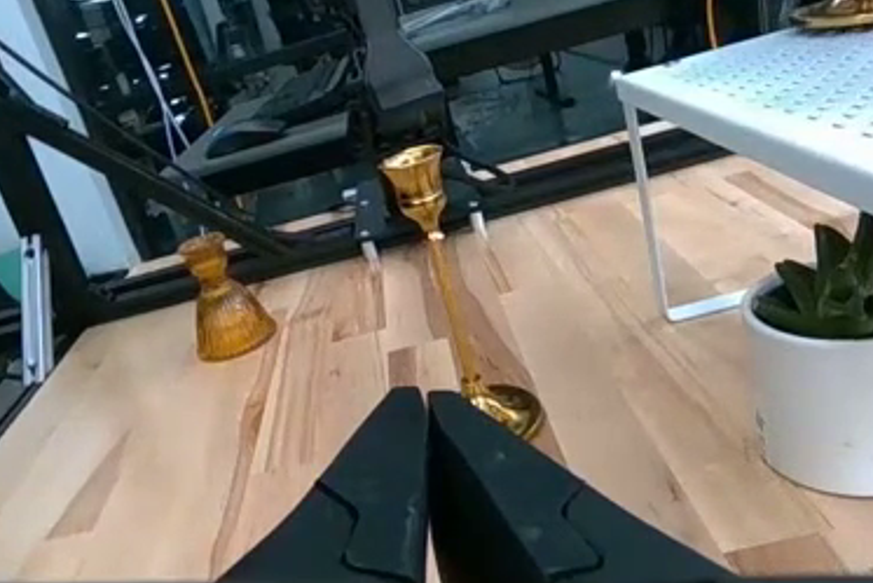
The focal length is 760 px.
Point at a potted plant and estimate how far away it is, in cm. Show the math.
Position in the image: (850, 319)
Edges: (838, 231), (872, 494)
Size in the image = sqrt((872 - 838)^2 + (494 - 231)^2) = 265 px
Physical size: about 10.9 cm
Distance = focal length * physical size / size in the image = 760 * 10.9 / 265 = 31.3 cm
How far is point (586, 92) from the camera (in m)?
3.521
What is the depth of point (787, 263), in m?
0.330
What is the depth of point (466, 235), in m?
0.731
